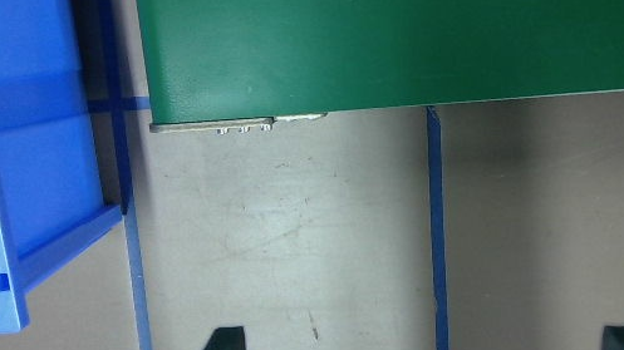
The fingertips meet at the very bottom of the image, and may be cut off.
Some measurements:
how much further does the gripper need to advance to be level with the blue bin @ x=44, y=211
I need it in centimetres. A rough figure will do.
21
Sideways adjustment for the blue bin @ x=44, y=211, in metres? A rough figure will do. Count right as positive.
-0.23
